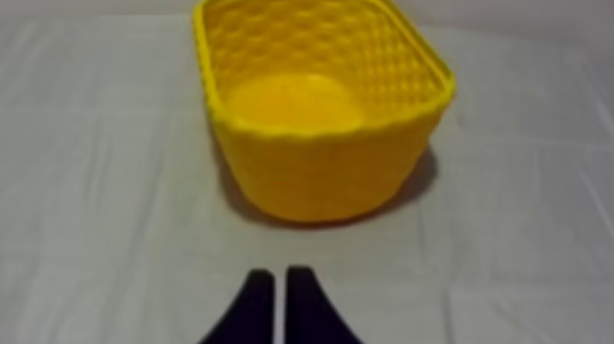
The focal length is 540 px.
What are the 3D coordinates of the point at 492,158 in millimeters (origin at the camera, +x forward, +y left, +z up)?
(465, -169, 13)

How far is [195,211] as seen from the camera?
407mm

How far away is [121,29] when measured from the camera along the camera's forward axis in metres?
0.591

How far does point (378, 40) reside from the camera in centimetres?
47.1

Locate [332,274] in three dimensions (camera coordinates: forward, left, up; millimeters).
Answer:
(373, -18, -73)

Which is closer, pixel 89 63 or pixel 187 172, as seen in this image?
pixel 187 172

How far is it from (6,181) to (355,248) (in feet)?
1.009

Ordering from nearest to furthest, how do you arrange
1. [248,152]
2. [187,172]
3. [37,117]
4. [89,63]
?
[248,152], [187,172], [37,117], [89,63]

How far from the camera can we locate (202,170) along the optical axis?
43.7 centimetres

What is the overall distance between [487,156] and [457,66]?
142mm

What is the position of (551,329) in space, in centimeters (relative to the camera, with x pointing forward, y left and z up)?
(34.6, -17.8, -11.3)

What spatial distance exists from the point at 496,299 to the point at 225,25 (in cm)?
32.3

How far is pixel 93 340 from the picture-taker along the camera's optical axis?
0.324 m

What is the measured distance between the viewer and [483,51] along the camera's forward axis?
0.591 m

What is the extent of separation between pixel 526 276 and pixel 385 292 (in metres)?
0.114

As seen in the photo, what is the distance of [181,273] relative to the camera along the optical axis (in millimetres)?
367

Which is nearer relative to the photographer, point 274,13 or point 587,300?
point 587,300

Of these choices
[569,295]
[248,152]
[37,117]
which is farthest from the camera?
[37,117]

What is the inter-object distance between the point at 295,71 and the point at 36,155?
261 millimetres

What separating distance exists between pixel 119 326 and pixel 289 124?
0.235 metres

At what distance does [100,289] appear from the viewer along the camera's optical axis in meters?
0.353

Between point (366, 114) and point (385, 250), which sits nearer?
point (385, 250)

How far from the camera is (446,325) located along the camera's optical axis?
34.8 centimetres
